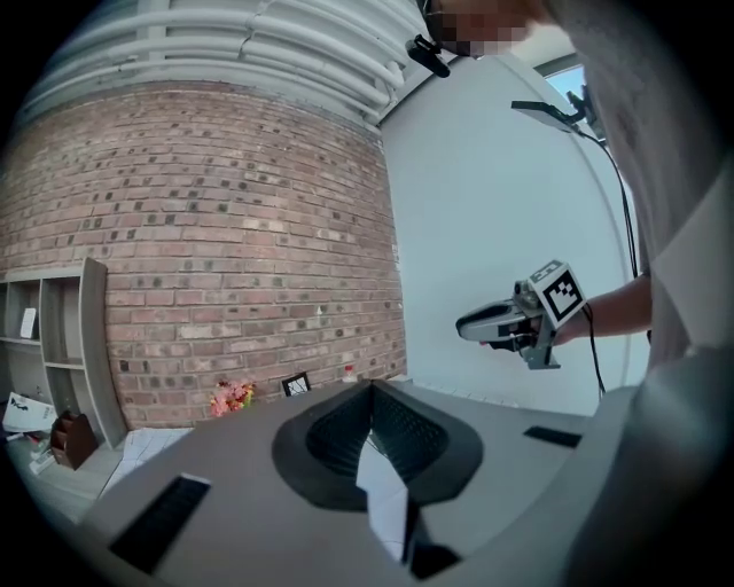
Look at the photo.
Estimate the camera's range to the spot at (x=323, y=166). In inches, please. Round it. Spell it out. thirty-two inches
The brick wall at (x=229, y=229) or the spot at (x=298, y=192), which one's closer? the brick wall at (x=229, y=229)
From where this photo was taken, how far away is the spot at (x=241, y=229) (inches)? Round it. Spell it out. twenty-two inches
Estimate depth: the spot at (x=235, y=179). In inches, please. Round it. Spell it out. twenty-two inches
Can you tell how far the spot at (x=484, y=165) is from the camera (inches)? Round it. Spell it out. twenty-four inches
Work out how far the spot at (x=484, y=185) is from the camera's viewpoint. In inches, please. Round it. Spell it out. twenty-five inches
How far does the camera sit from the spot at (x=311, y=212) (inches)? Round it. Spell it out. thirty inches
